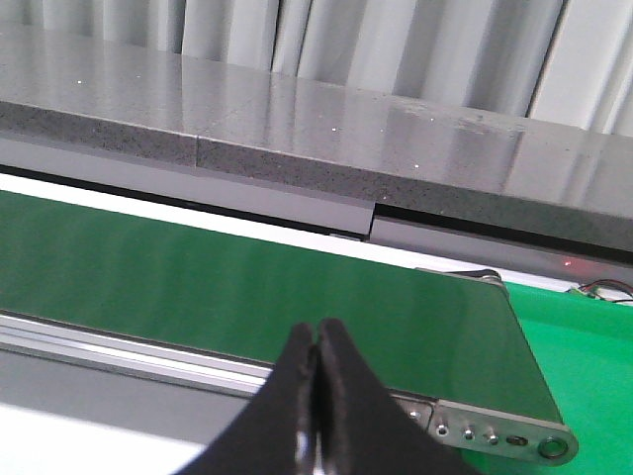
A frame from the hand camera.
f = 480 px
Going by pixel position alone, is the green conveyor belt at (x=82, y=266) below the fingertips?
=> no
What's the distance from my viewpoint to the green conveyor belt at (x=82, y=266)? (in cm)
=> about 33.9 cm
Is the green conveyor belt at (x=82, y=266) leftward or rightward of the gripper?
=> left
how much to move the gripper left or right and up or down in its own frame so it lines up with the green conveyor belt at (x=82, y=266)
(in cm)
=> left: 16.3 cm, then down: 7.4 cm
